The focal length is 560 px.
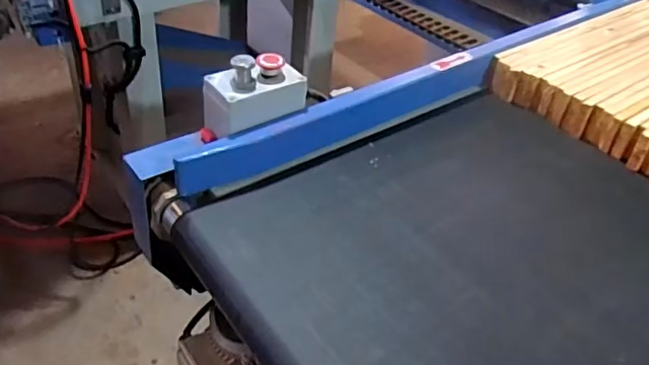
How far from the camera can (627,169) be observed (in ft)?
2.78

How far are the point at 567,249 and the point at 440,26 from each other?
1.67 meters

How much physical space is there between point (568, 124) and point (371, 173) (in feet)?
1.12

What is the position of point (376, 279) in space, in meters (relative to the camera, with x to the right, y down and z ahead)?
(0.057, 0.107, 0.656)

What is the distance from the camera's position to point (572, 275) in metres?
0.68

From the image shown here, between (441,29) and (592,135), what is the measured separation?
1416mm

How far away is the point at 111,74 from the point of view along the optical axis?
5.653 feet

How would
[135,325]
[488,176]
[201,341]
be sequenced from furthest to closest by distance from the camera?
[135,325] > [201,341] > [488,176]

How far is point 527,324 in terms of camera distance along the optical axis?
626 mm

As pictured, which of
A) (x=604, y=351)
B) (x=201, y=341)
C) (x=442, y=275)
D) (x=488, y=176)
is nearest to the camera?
(x=604, y=351)

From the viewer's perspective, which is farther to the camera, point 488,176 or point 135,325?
point 135,325

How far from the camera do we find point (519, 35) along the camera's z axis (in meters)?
1.04

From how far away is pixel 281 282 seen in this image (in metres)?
0.64

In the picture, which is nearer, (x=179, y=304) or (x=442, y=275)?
(x=442, y=275)

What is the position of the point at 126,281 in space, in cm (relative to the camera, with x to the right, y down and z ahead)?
(-59.8, 29.3, 168.7)

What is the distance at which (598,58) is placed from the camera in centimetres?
99.5

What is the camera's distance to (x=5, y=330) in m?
1.53

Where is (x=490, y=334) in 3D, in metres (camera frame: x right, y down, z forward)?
(0.169, 0.154, 0.616)

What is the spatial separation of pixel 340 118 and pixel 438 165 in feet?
0.51

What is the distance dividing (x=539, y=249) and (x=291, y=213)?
301 millimetres

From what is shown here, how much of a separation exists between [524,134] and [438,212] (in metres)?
0.24

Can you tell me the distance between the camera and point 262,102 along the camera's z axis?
75.3 cm

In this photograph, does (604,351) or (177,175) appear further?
(177,175)
